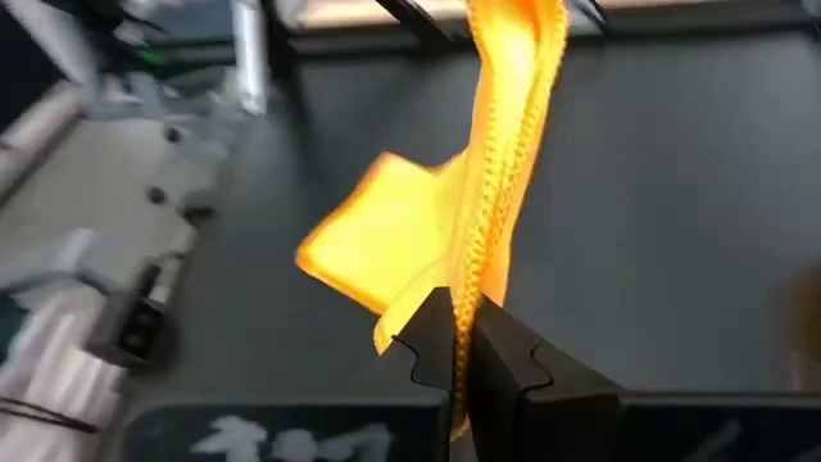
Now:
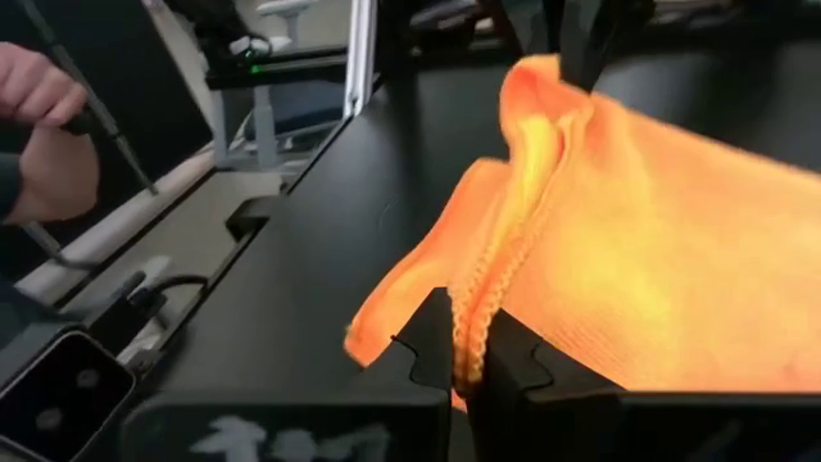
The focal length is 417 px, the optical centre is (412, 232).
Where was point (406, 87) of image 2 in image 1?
[292, 80]
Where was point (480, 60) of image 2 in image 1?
[355, 55]
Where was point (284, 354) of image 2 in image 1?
[251, 295]
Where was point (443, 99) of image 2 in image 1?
[325, 94]
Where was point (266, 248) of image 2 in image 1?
[218, 230]
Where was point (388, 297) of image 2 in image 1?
[306, 254]
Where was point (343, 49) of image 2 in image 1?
[228, 39]
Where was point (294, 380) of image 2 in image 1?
[261, 307]
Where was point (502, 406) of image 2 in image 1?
on the gripper
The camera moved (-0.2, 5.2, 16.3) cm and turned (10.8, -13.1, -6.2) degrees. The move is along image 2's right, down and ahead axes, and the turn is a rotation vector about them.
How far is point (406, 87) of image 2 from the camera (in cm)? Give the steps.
Same point in image 1: (292, 80)
Lens distortion: small
Corrected for the turn = (292, 80) rotated by (-10.8, 13.1, 6.2) degrees = (405, 162)
Parallax in y = 162 − 87 = 75 px
Pixels from centre = 162 − 232 = -70 px
Depth = (focal length × move down − pixels from centre × move ahead) ÷ parallax = (417 × 5.2 − (-70) × 16.3) ÷ 75 = (2168.4 − (-1141)) ÷ 75 = 3309.4 ÷ 75 = 44.1 cm
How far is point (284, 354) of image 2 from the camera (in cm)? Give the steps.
Same point in image 1: (251, 295)
Lens distortion: small
Corrected for the turn = (251, 295) rotated by (-10.8, 13.1, 6.2) degrees = (339, 360)
Parallax in x = 339 − 284 = 55 px
Pixels from centre = 339 − 412 = -73 px
Depth = (focal length × move right − pixels from centre × move ahead) ÷ parallax = (417 × (-0.2) − (-73) × 16.3) ÷ 55 = (-83.4 − (-1189.9)) ÷ 55 = 1106.5 ÷ 55 = 20.1 cm
